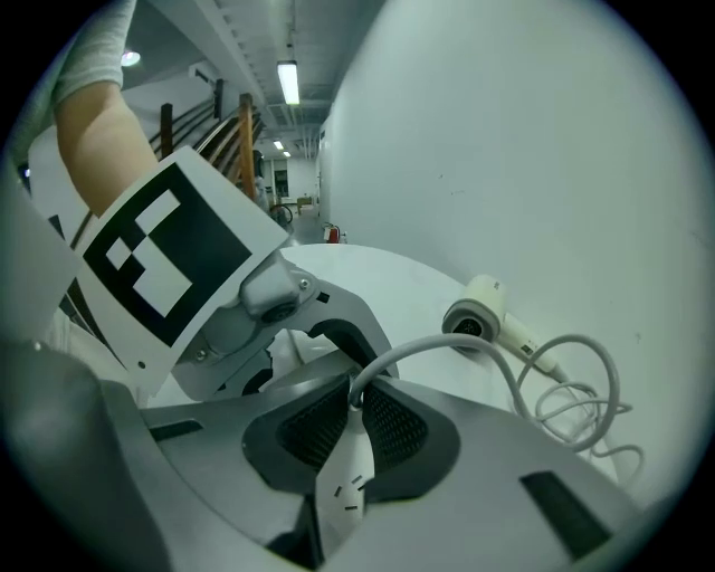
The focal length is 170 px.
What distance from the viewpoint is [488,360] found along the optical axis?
0.598 feet

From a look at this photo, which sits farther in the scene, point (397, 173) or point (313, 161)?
point (313, 161)

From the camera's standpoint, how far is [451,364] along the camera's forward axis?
182mm

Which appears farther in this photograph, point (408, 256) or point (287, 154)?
point (287, 154)

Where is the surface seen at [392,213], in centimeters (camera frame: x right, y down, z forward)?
(14.6, -30.8, 65.8)

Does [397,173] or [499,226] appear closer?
[499,226]

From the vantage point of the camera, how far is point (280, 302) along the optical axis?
83 mm

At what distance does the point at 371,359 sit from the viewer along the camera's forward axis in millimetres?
138

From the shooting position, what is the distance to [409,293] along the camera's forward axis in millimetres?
298

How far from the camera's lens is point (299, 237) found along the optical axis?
105.14 inches

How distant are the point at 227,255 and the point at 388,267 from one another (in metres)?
0.336

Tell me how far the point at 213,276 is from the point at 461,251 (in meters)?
0.432

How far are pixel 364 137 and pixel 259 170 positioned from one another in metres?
2.406

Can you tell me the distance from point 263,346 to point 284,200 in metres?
4.222

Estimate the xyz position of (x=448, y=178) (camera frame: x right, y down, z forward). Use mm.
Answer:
(230, -278, 351)

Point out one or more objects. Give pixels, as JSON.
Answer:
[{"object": "grey cord", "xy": [447, 342]}]

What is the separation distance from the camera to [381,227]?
780mm

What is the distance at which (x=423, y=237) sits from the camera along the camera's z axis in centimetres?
48.7
